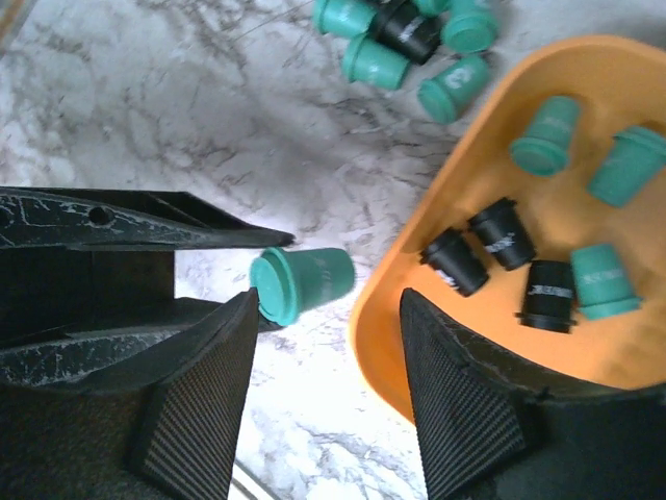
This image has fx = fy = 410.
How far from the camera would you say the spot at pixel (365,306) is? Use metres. Close to 0.259 metres.
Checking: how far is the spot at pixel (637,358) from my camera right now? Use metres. Approximately 0.244 metres.
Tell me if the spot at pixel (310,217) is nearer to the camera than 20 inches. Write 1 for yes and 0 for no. 1
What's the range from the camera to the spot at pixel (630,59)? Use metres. The camera is 0.213 metres from the spot at pixel (630,59).
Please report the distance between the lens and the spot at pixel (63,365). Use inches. Approximately 6.4 inches.
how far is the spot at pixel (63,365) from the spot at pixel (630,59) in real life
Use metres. Roughly 0.307 metres in a straight line.
